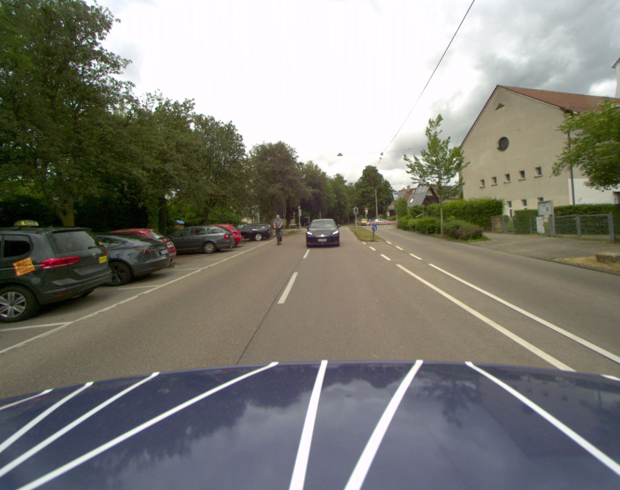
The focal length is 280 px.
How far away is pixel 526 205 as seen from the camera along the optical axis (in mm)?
30836

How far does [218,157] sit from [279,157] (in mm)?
8064

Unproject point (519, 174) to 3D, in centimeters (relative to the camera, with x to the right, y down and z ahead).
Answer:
(2114, -703, 2660)

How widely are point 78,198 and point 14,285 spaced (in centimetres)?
841

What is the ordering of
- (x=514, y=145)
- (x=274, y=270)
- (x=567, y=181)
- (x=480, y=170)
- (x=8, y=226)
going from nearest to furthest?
(x=274, y=270), (x=8, y=226), (x=567, y=181), (x=514, y=145), (x=480, y=170)

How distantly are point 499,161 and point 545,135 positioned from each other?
16.8 feet

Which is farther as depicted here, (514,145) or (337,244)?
(514,145)

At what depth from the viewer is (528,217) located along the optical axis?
49.7 ft

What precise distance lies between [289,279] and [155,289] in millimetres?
3528

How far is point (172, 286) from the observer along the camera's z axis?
317 inches

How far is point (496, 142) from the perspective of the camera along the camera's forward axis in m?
28.8

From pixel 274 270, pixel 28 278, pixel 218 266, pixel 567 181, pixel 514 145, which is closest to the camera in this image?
pixel 28 278

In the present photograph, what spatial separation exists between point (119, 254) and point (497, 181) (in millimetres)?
35003

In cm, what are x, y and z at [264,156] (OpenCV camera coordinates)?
(-478, -946, 2949)

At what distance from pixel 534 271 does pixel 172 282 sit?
1054 cm

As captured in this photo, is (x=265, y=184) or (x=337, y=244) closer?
(x=337, y=244)

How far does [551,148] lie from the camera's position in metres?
23.3

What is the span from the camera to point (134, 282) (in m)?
8.89

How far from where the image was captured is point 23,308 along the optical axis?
520cm

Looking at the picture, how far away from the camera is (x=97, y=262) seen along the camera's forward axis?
623 centimetres

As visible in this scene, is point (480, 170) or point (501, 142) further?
point (480, 170)

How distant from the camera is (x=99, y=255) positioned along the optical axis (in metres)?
6.49

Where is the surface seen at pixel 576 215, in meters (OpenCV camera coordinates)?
(14.50, -1.56, 14.38)
